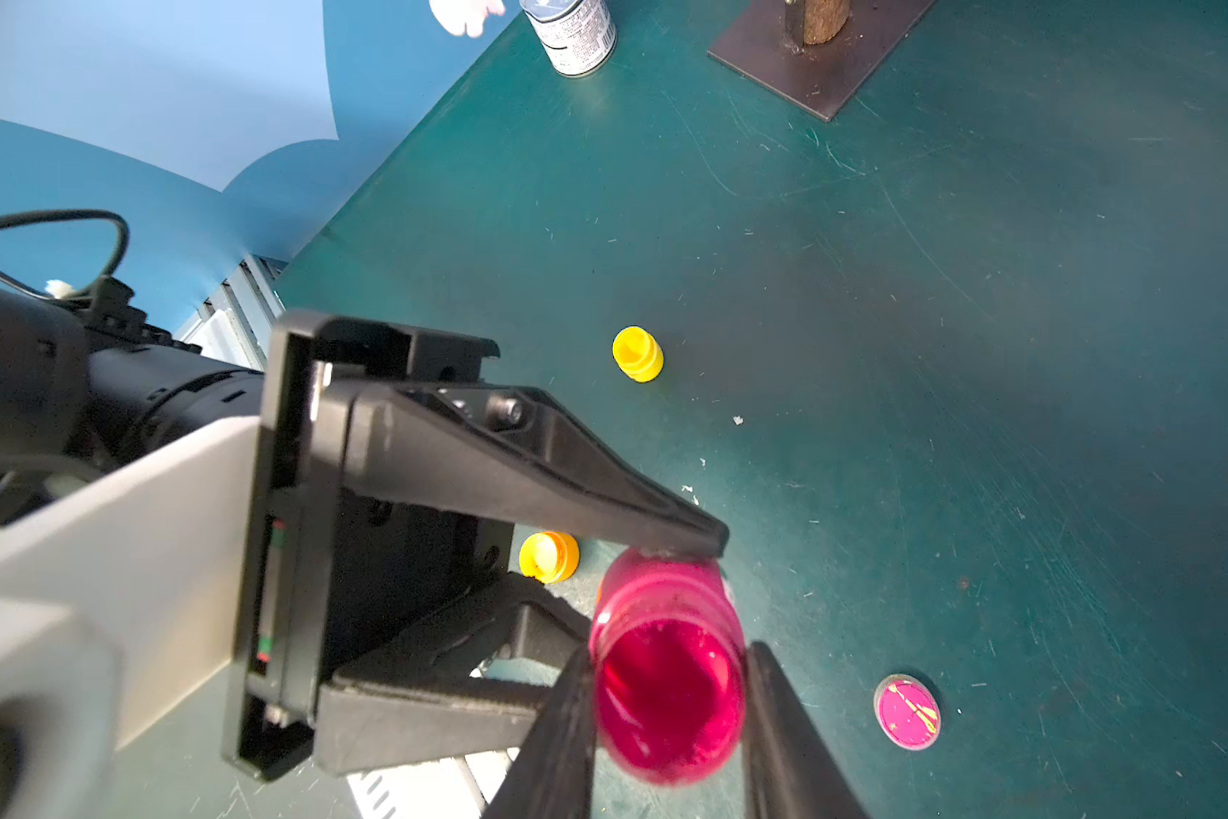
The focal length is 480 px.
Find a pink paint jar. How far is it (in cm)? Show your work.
Pixel: (666, 642)
Opposite edges: (594, 666), (742, 666)
Size in the image = 742 - 594 = 148 px
Physical size ≈ 2.6 cm
Distance from the camera = focal length · physical size / size in the image = 480 · 2.6 / 148 = 8.4 cm
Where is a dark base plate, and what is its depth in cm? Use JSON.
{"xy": [819, 76], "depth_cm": 41.3}
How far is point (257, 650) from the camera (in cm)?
11.1
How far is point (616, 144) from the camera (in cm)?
45.9
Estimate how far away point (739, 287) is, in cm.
38.7
